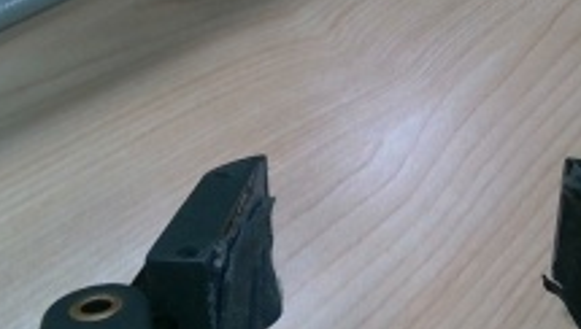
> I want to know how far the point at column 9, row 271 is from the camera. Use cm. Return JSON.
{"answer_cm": 16.6}
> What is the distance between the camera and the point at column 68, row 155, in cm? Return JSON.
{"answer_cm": 18.7}
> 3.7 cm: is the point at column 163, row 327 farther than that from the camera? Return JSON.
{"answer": true}
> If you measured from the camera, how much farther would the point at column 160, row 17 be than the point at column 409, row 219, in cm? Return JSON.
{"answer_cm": 2.9}
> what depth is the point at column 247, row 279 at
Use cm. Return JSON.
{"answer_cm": 8.7}
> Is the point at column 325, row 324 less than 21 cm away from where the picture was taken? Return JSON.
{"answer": true}
